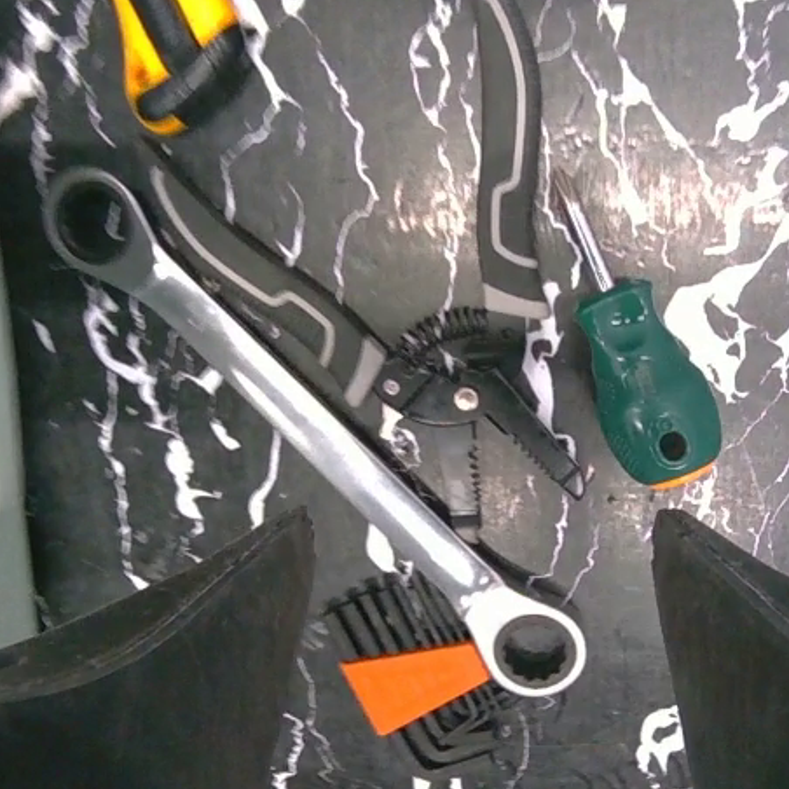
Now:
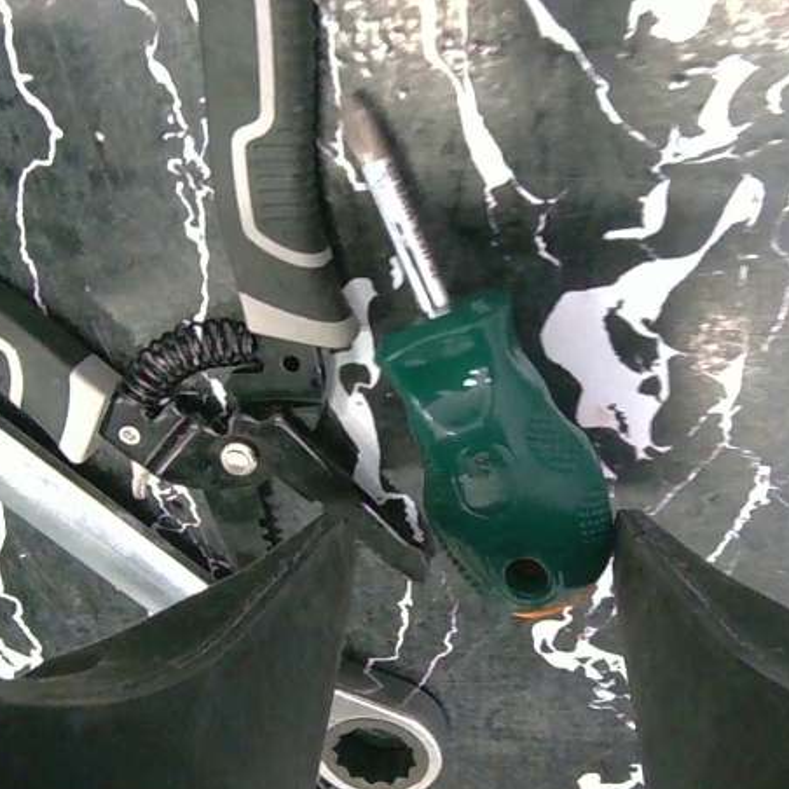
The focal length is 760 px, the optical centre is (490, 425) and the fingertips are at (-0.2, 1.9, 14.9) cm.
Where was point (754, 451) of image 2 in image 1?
out of view
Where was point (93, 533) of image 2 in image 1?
[349, 465]
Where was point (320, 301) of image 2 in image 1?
[533, 288]
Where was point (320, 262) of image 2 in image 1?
[534, 266]
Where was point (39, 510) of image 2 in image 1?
[319, 442]
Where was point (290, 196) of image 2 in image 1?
[522, 224]
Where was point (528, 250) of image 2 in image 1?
[656, 261]
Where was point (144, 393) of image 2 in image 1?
[407, 356]
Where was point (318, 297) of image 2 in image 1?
[532, 286]
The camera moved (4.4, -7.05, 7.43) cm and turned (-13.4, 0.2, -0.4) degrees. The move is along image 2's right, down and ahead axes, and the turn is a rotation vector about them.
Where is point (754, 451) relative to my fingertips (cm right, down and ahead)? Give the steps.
Match in image 1: out of view, so can't triangulate
Depth: about 15.8 cm
Right of the camera = (x - centre x) * depth / focal length = (754 - 490) * 15.8 / 760 = 5.5 cm
Down from the camera = (y - centre y) * depth / focal length = (451 - 425) * 15.8 / 760 = 0.5 cm
From the fingertips = (right, down, depth) - fingertips = (5.5, 0.5, 15.8) - (-0.2, 1.9, 14.9) = (5.7, -1.4, 0.9) cm
Between the fingers? no
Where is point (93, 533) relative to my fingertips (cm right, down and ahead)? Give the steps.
Match in image 1: (349, 465)
Lens distortion: small
Corrected for the turn = (349, 465) rotated by (13.4, -0.2, 0.4) degrees = (344, 285)
Disparity in x = 344 - 93 = 251 px
Pixels from centre = 344 - 490 = -146 px
Depth = (focal length * move right - pixels from centre * move ahead) / disparity = (760 * 4.4 - (-146) * 7.43) / 251 = (3344 - (-1084.78)) / 251 = 4428.78 / 251 = 17.6 cm
Right of the camera = (x - centre x) * depth / focal length = (93 - 490) * 17.6 / 760 = -9.2 cm
Down from the camera = (y - centre y) * depth / focal length = (533 - 425) * 17.6 / 760 = 2.5 cm
From the fingertips = (right, down, depth) - fingertips = (-9.2, 2.5, 17.6) - (-0.2, 1.9, 14.9) = (-9.0, 0.6, 2.7) cm
Between the fingers? no
